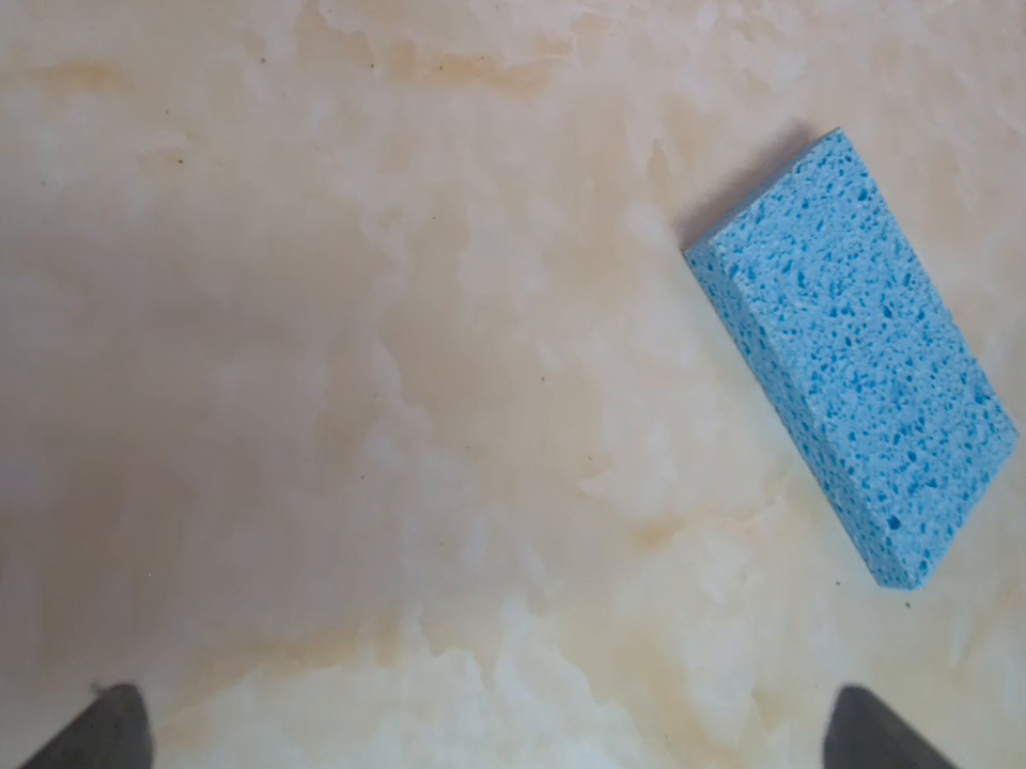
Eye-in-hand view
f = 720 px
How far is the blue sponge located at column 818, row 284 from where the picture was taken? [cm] 22.7
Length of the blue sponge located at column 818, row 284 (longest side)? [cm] 12.1
